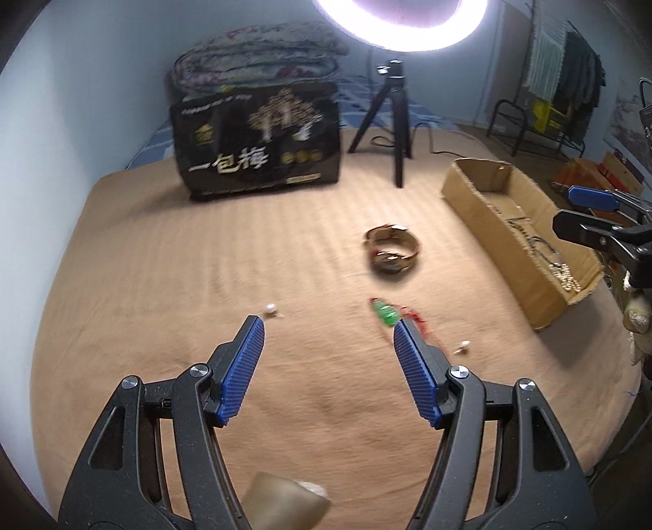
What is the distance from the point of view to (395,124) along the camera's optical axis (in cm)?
33.9

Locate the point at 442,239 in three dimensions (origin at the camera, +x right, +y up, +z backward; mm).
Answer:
(149, 23, -297)

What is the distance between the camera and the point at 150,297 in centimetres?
22.6

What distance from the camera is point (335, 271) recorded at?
0.261 metres

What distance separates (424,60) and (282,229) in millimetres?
1830

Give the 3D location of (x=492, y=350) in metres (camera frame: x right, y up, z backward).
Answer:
(0.167, -0.093, -0.199)

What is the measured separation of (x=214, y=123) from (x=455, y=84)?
79.22 inches

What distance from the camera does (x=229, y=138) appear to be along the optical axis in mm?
295

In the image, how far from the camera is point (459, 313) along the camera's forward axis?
0.750ft

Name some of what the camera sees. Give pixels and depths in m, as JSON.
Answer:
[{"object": "green pendant", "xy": [385, 313], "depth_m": 0.228}]

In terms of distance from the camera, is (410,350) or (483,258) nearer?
(410,350)

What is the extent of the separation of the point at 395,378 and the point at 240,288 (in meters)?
0.171

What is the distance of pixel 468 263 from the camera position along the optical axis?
0.272 m

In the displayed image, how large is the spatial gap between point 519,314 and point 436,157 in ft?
1.199

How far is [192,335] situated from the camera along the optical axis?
0.673 ft

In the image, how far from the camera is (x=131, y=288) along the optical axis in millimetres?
231

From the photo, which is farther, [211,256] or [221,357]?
[211,256]
